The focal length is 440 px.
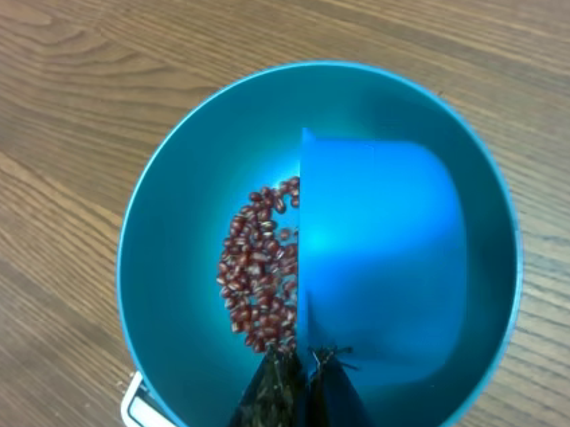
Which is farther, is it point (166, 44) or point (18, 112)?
point (18, 112)

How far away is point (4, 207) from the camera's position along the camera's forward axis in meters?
0.36

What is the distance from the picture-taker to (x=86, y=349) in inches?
12.13

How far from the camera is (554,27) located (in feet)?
0.87

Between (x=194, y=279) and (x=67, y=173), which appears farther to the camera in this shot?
(x=67, y=173)

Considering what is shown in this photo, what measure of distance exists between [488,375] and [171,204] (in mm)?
159

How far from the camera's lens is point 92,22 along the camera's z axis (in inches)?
14.81

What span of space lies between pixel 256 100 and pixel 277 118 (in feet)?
0.06

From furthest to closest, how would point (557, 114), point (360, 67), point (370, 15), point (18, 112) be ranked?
point (18, 112) > point (370, 15) > point (557, 114) > point (360, 67)

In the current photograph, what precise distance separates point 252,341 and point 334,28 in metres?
0.22

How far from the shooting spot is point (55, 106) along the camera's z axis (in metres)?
0.37

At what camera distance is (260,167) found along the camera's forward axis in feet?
0.80

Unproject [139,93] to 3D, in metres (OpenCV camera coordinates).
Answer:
(-0.112, -0.093, 0.345)

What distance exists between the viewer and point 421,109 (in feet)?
0.59

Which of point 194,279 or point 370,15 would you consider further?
point 370,15

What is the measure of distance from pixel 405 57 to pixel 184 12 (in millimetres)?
180

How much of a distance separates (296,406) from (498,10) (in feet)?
0.98

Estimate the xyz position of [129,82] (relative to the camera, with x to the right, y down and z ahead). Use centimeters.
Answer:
(-12.1, -10.3, 35.0)

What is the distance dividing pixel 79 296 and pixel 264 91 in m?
0.21

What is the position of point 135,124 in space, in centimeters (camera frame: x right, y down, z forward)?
(-11.3, -6.8, 34.0)

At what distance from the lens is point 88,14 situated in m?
0.38

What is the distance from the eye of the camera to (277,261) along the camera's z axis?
0.23 meters

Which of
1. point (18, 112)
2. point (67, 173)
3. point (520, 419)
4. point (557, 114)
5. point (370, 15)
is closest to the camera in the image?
point (520, 419)
